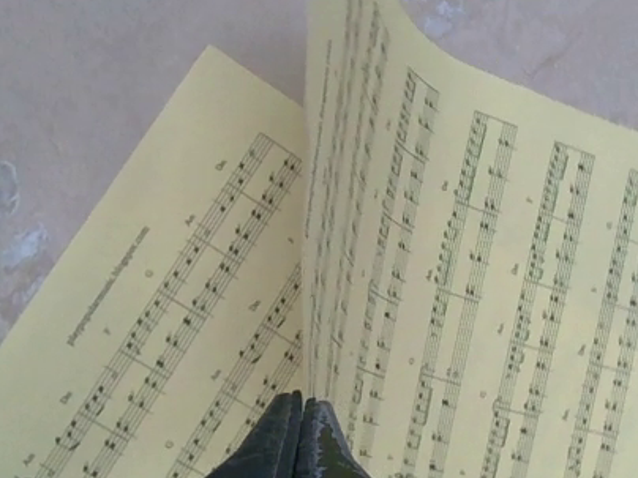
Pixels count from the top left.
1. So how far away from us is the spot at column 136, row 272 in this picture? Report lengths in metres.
About 0.266 m.
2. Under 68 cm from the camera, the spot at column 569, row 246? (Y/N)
Y.
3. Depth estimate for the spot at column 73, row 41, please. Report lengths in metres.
About 0.272 m.
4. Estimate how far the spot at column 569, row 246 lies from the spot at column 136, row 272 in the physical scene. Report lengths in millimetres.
About 190 mm.
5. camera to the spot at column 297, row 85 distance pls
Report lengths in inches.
About 11.4 in.
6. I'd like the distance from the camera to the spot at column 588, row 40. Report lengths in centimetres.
About 32.5 cm.
